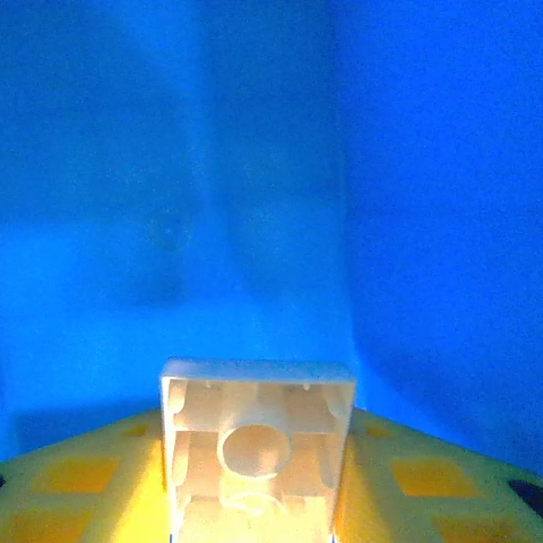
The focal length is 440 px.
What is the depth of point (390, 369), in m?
0.132
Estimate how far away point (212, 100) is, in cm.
14.8
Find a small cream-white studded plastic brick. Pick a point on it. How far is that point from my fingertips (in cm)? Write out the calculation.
Where the fingertips would meet: at (252, 432), depth ≈ 9.3 cm
Small cream-white studded plastic brick: at (255, 429), depth ≈ 7.3 cm
Forward = object depth - fingertip depth = 7.3 - 9.3 = -2.0 cm
Right of the fingertips ≈ 0.0 cm
Down from the fingertips ≈ -0.8 cm
Straight-line distance = √(forward² + right² + down²) = √((-2.0)² + 0.0² + (-0.8)²) = 2.2 cm
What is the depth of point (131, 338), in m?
0.156
